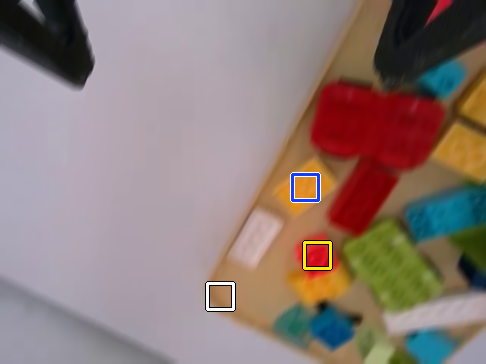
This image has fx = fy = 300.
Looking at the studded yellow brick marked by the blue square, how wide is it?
33 millimeters

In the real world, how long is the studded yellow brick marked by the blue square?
48 millimeters

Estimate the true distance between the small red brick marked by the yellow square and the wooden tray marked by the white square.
127 millimeters

